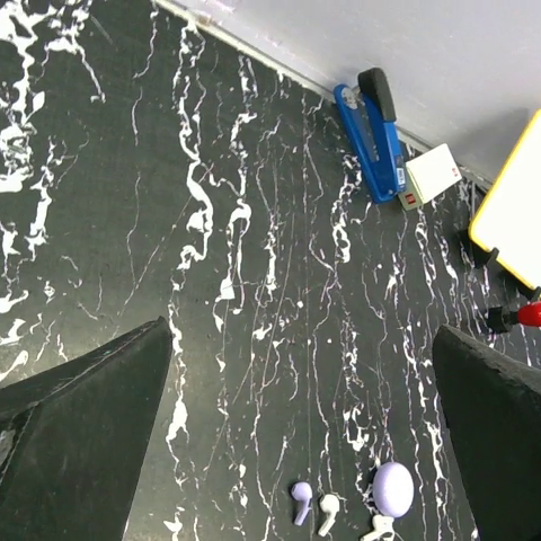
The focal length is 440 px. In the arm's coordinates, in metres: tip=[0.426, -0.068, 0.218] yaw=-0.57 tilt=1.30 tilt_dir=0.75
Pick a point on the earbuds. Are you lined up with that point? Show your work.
Earbuds: at (302, 502)
Where the gripper would land if lowered vertically: (99, 375)
Gap right in the image ≈ 0.172 m
Gap up in the image ≈ -0.089 m
Image right, in the arm's axes = (cos(yaw), sin(yaw)) = (cos(-0.57), sin(-0.57)) = (0.842, -0.540)
Image up, in the arm's axes = (-sin(yaw), cos(yaw)) = (0.540, 0.842)
Move = gap right × image right + gap up × image up = 0.172 × (0.842, -0.540) + (-0.089) × (0.540, 0.842) = (0.097, -0.168) m
Goal = tip + move = (0.426, -0.068) + (0.097, -0.168) = (0.523, -0.236) m
Distance to move = √(0.097² + (-0.168)²) = 0.194 m
Lined up (within 0.02 m)? 0.194 ≥ 0.02, so no
